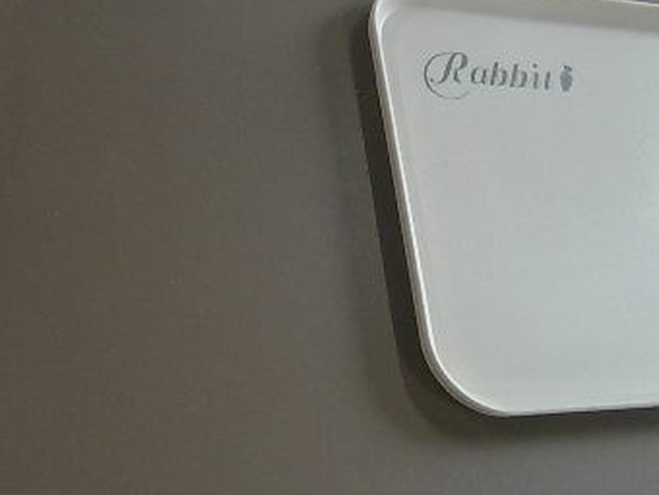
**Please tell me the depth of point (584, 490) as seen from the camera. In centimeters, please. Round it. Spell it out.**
thirty-eight centimetres

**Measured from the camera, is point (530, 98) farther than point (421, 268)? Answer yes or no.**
yes

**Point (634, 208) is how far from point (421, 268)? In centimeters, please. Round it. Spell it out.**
thirteen centimetres

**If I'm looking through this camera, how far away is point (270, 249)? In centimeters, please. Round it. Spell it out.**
thirty-seven centimetres

